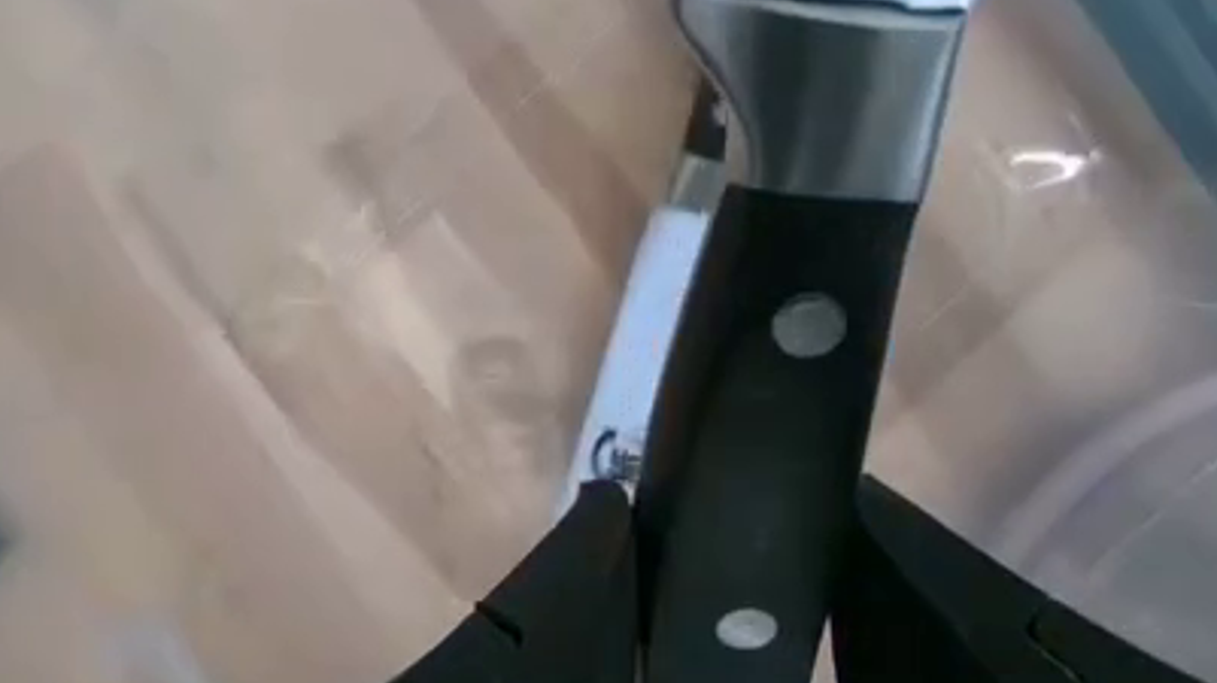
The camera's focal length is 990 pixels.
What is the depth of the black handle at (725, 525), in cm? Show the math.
True size ≈ 1.8 cm
Edges: (637, 507), (837, 548)
Size in pixels = √((837 - 637)² + (548 - 507)²) = 204 px
Distance = focal length × true size / size in pixels = 990 × 1.8 / 204 = 8.7 cm
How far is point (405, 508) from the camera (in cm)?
26.3
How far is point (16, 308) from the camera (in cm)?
25.8
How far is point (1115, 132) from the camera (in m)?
0.26
